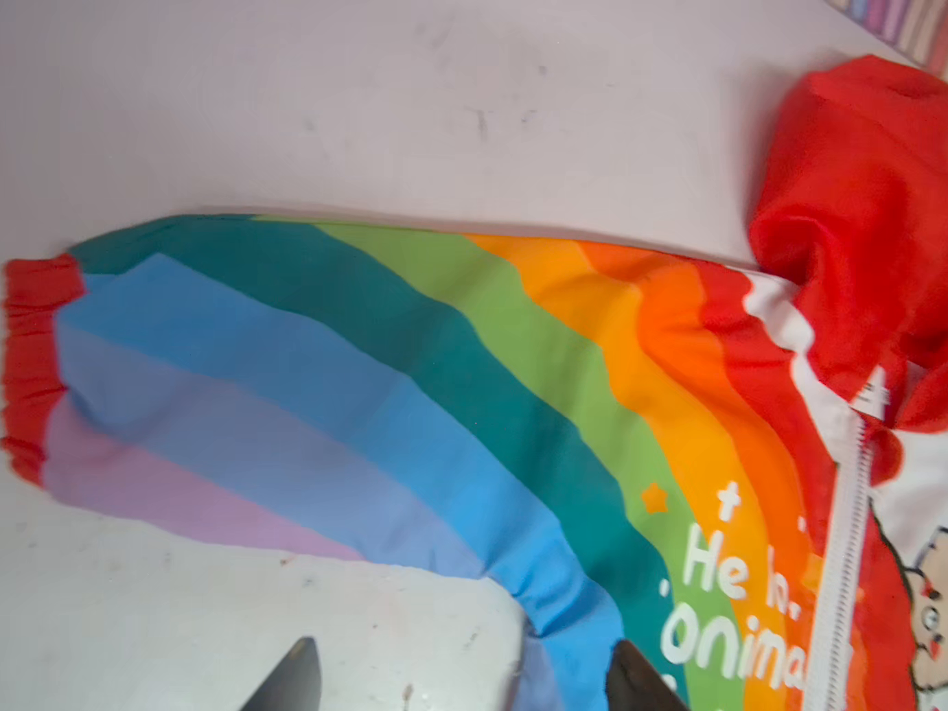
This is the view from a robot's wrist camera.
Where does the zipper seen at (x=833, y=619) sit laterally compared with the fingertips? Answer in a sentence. I'd say 21.7cm right.
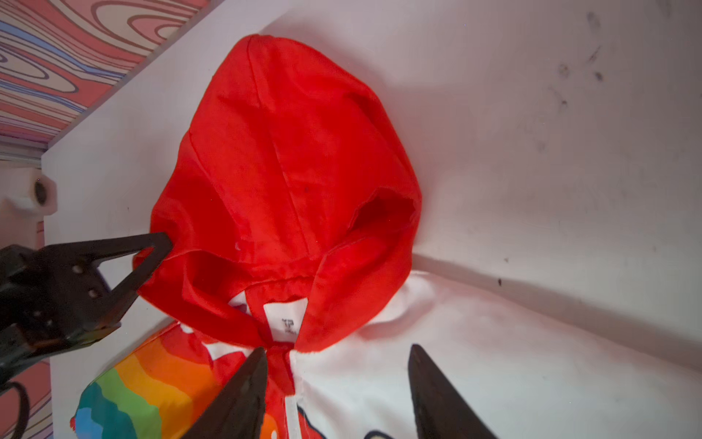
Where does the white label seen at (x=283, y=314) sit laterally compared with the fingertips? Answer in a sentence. I'd say 4.9cm left.
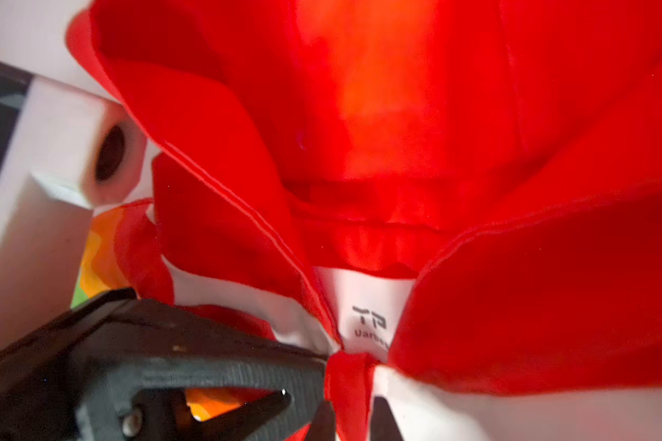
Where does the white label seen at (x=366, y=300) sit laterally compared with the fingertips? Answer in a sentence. I'd say 0.2cm right.
